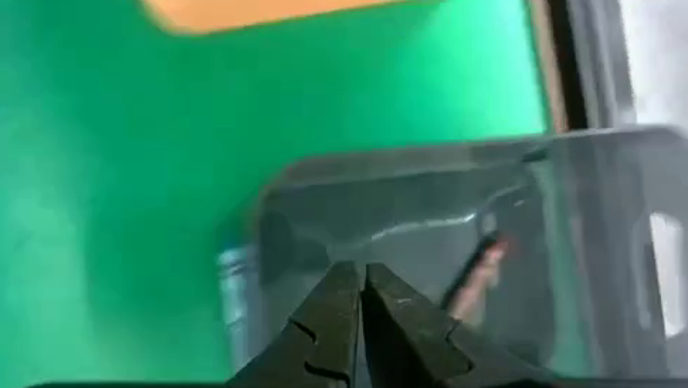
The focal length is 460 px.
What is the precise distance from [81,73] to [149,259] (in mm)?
84

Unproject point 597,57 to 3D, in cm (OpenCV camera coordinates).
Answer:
(14.5, -7.8, 27.3)

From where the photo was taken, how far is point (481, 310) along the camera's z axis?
0.256m

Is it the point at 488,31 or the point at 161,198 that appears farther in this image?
the point at 488,31

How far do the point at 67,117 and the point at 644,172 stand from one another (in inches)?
10.20

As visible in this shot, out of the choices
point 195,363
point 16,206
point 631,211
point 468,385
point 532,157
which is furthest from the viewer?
point 532,157

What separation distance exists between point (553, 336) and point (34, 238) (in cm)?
27.3

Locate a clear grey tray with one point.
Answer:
(582, 242)

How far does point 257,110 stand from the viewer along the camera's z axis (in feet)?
0.716

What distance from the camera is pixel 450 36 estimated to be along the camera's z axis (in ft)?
0.838

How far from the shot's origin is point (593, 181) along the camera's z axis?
0.247 m

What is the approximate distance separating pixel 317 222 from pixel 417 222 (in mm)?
54

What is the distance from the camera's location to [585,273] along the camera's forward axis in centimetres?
26.6

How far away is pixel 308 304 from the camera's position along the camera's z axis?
3.20 inches

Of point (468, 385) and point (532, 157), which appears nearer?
point (468, 385)

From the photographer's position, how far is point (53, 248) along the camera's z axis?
0.612ft

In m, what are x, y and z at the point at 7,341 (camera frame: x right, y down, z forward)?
(-0.137, 0.060, 0.180)

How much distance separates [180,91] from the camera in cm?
20.6
